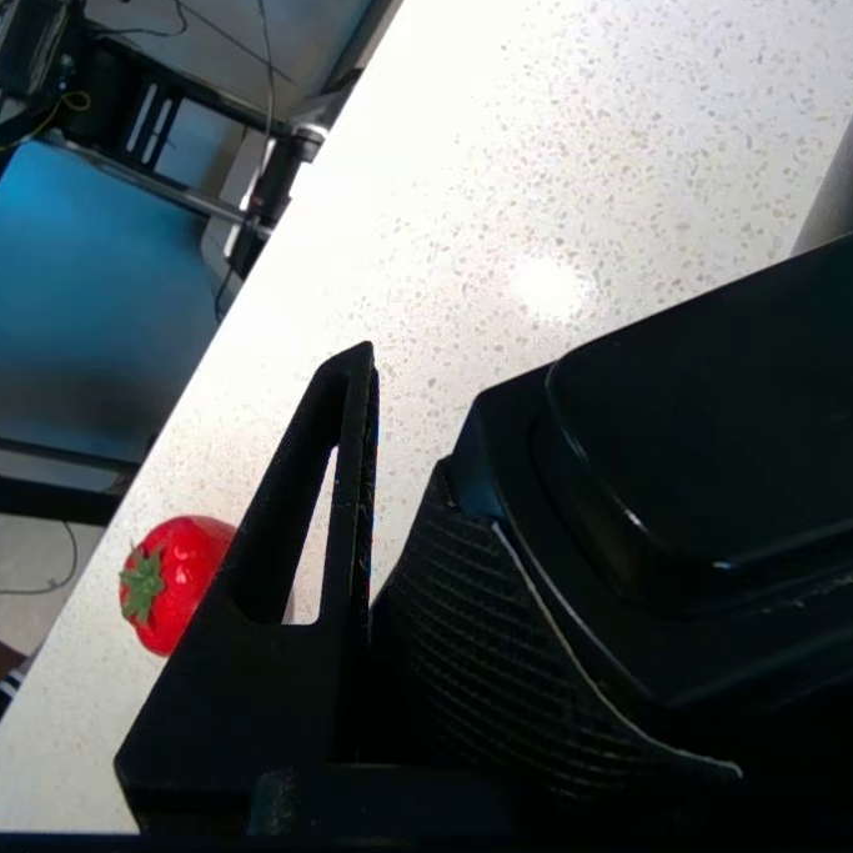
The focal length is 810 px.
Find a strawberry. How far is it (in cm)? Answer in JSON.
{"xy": [169, 581], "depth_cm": 41.8}
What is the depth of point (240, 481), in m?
0.496
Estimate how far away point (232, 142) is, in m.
1.556
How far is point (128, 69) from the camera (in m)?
1.123
